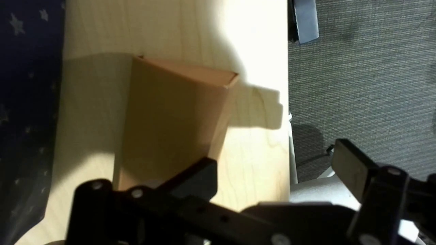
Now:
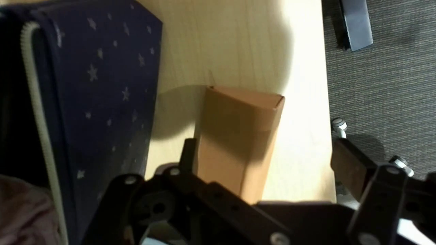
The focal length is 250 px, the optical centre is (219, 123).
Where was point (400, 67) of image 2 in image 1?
[340, 62]
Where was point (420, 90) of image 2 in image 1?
[355, 85]
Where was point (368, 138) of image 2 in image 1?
[310, 128]
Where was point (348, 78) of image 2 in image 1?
[295, 70]
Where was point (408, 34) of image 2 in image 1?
[348, 31]
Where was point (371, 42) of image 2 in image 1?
[317, 36]
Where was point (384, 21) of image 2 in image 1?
[328, 16]
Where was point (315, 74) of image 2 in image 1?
[275, 64]
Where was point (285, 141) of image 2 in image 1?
[239, 142]
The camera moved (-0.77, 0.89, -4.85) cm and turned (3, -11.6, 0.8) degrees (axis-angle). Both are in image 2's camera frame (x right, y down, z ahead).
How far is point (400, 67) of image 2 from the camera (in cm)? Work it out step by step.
In image 1: (340, 62)
Lens distortion: small
Without the rotation = (340, 62) rotated by (-3, 11.6, -0.8) degrees = (407, 66)
Shift in x = 407 - 400 = 7 px, too small to triangulate
Depth by eye ≈ 100.1 cm
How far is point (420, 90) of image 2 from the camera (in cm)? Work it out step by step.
In image 1: (355, 85)
Lens distortion: small
Without the rotation = (355, 85) rotated by (-3, 11.6, -0.8) degrees = (428, 91)
Shift in x = 428 - 420 = 8 px, too small to triangulate
Depth by eye ≈ 103.3 cm
